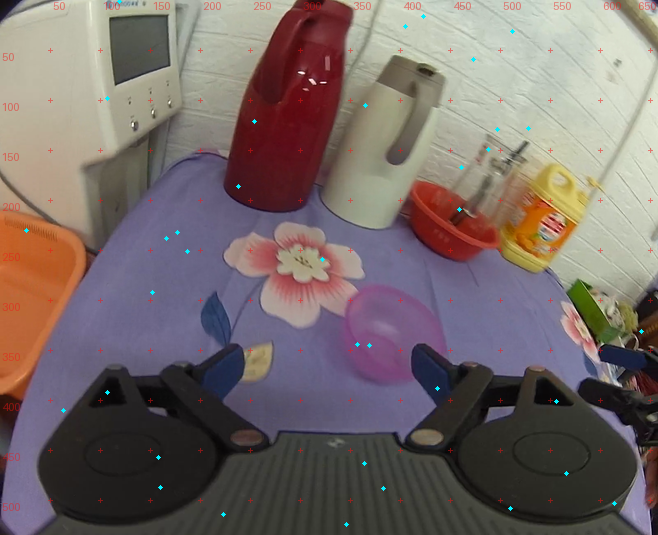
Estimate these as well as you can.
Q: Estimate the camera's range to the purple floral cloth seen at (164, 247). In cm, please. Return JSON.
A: {"result_cm": 28.7}
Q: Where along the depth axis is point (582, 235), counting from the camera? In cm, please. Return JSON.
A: {"result_cm": 67.3}
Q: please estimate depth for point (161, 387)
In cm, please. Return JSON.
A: {"result_cm": 8.1}
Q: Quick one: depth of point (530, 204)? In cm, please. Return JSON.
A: {"result_cm": 51.8}
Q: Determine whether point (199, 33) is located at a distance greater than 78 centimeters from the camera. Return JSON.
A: {"result": false}
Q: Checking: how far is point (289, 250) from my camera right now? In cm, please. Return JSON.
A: {"result_cm": 35.7}
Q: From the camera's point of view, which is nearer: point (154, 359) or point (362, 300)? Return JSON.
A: {"result": "point (154, 359)"}
